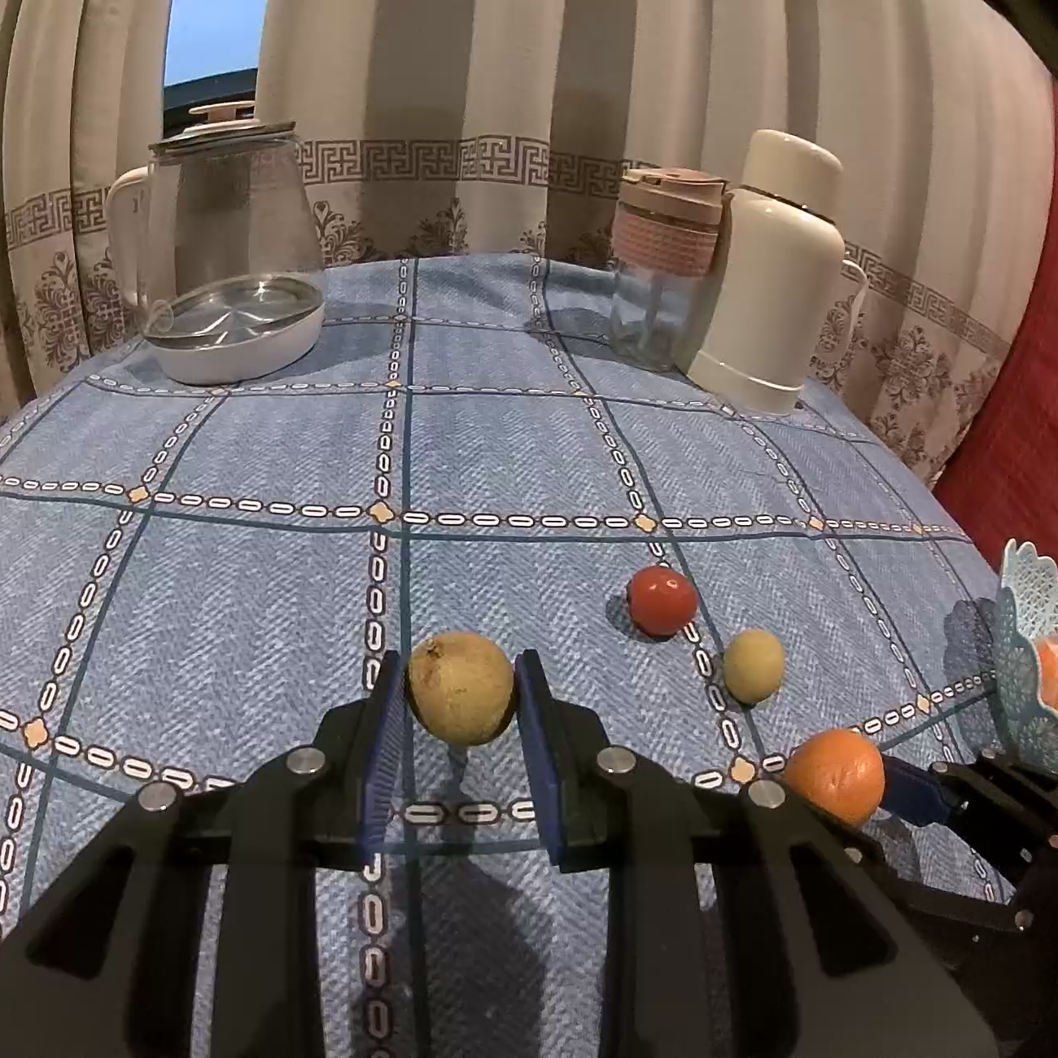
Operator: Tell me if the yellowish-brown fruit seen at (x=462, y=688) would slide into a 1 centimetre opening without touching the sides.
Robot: no
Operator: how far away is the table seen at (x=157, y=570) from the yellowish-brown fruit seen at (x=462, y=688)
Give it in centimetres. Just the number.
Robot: 15
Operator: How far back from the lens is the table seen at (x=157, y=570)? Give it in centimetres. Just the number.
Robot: 18
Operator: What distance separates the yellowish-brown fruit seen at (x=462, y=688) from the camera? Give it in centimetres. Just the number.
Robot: 11
